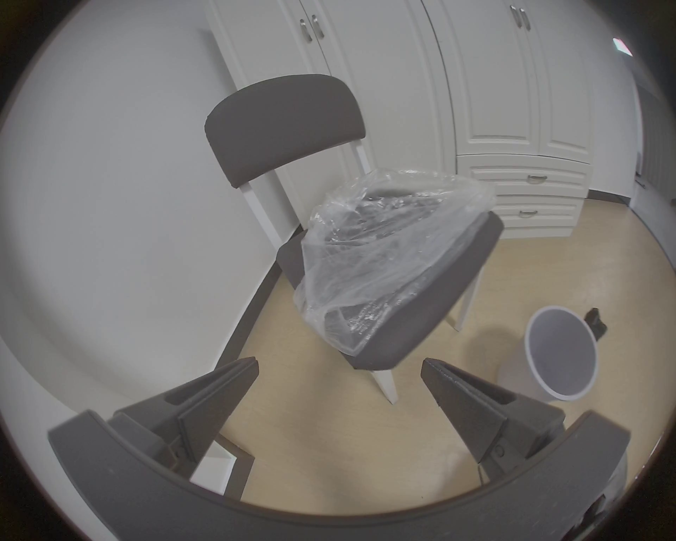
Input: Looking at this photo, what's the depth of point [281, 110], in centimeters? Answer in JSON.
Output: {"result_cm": 30.7}
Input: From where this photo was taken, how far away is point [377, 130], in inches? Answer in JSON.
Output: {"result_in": 22.9}
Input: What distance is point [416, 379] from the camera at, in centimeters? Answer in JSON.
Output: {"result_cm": 49.4}
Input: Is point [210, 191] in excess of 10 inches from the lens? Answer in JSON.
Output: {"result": true}
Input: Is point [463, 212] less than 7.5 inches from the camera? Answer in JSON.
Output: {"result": false}
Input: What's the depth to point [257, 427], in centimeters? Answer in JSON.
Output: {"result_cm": 50.4}
